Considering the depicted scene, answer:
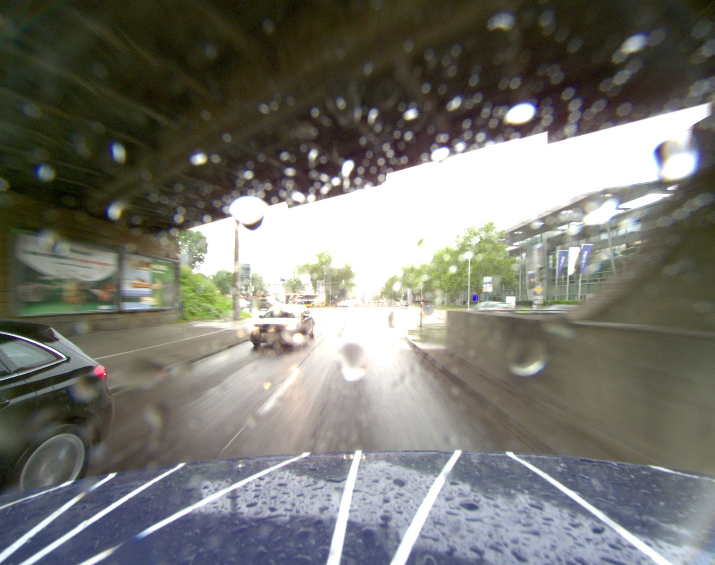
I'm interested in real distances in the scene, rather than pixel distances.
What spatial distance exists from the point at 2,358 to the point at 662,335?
7.47 metres

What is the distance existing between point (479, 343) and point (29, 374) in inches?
221

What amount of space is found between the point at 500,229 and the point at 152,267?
2240 inches

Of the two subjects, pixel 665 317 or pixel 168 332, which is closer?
pixel 665 317

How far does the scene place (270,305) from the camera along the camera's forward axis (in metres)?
41.4

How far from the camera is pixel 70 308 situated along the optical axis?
10.7 m

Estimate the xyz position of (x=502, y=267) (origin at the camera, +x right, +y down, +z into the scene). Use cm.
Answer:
(2815, -262, 5732)

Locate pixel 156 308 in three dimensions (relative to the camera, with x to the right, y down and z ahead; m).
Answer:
(-10.38, 1.42, 15.20)

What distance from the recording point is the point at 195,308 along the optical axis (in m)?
20.7

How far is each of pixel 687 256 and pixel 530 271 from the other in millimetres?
79664

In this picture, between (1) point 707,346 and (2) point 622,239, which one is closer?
(1) point 707,346

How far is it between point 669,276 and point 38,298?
1596 centimetres

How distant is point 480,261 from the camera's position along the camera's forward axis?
174 feet

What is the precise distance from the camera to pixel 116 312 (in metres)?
12.6

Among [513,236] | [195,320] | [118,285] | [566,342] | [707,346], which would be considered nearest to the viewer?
[566,342]

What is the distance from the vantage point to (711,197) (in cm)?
442

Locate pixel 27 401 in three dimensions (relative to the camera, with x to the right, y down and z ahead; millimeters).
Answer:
(-2376, 864, 2075)

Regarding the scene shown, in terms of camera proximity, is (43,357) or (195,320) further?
(195,320)

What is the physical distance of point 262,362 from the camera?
9241 millimetres

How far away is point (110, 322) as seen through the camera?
1248 centimetres

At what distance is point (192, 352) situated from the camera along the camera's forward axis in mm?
9028

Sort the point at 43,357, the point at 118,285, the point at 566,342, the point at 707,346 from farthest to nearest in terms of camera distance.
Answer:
the point at 118,285
the point at 707,346
the point at 566,342
the point at 43,357

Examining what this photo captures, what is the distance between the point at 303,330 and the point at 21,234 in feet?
29.7
